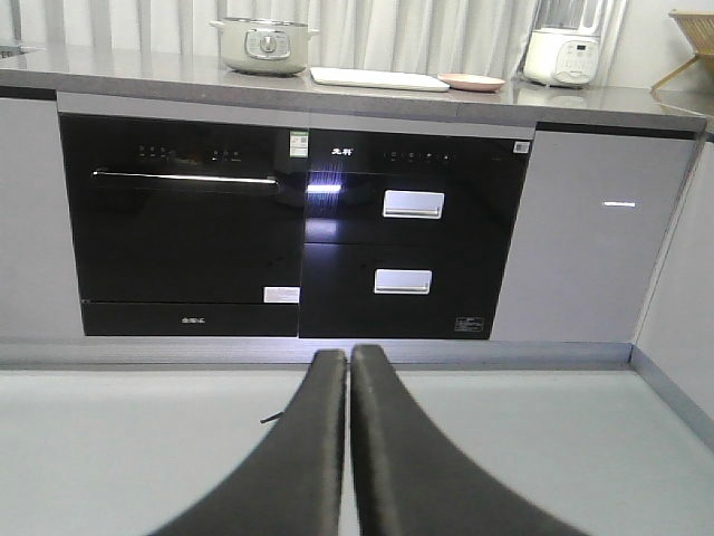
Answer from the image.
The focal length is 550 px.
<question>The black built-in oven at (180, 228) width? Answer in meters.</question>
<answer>I'd estimate 0.583 metres.</answer>
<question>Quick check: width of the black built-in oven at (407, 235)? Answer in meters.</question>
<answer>Somewhere near 0.580 metres.</answer>
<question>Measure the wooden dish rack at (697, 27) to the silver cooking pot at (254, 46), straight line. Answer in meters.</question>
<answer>Close to 1.486 metres.</answer>
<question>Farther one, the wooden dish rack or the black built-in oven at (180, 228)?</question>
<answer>I think the wooden dish rack.</answer>
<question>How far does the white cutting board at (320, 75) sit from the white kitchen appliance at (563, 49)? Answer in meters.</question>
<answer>About 0.820 metres apart.</answer>
